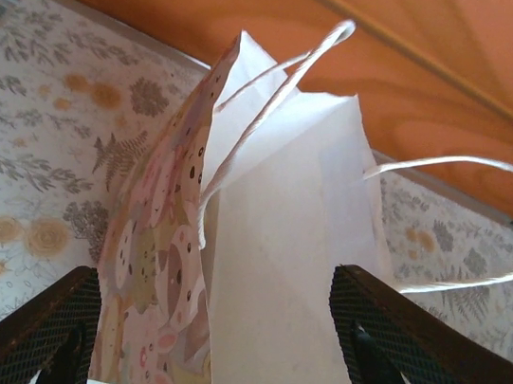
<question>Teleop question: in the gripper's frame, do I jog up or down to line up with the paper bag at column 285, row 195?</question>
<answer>down</answer>
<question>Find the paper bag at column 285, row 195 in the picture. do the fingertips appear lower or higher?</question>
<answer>lower</answer>
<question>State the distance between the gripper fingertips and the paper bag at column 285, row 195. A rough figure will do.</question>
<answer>23 cm</answer>
